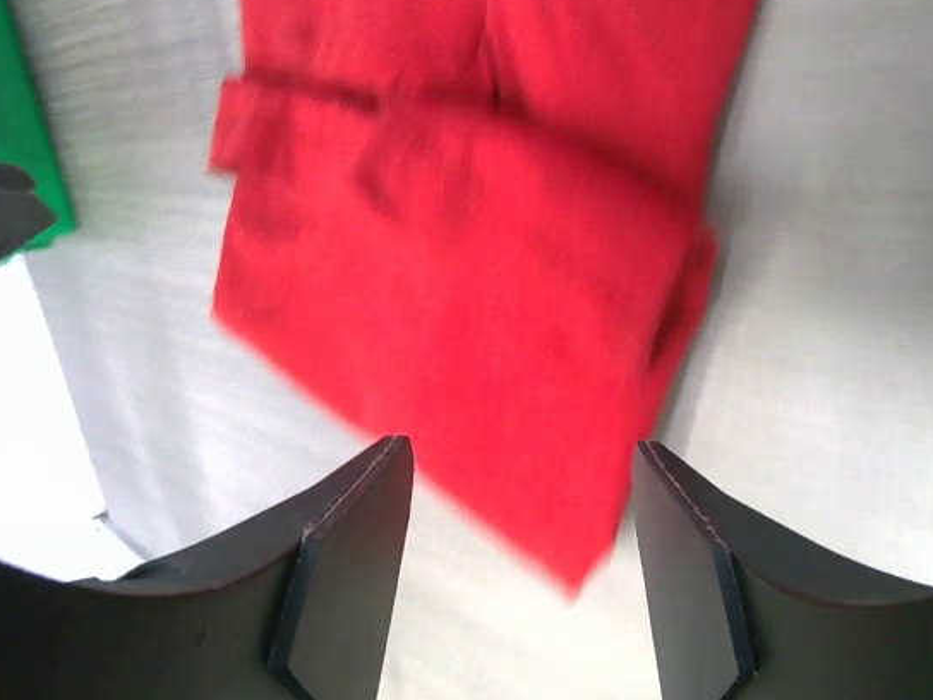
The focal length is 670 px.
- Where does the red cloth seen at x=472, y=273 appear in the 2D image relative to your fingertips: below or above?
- Above.
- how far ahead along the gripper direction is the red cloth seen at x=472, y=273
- 3.5in.
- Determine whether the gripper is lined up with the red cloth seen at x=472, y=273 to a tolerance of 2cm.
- no
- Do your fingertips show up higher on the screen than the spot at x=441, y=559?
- Yes.
